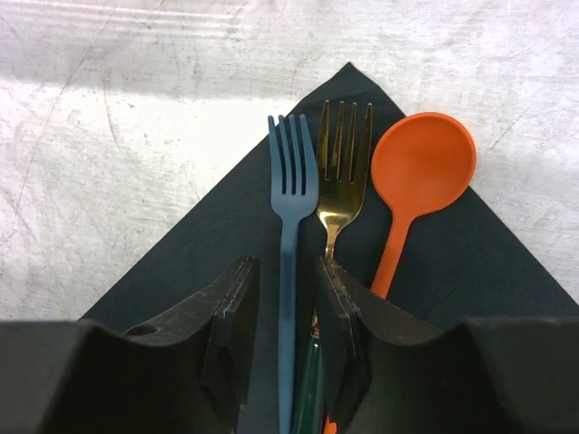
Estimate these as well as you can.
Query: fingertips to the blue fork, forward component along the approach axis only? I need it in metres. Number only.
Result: 0.043
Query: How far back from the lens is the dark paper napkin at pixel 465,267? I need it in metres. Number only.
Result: 0.162
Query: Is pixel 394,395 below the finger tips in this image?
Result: yes
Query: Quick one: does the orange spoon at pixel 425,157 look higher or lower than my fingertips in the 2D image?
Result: higher
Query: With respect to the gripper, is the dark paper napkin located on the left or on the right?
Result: right
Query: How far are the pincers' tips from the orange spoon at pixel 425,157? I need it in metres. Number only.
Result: 0.074
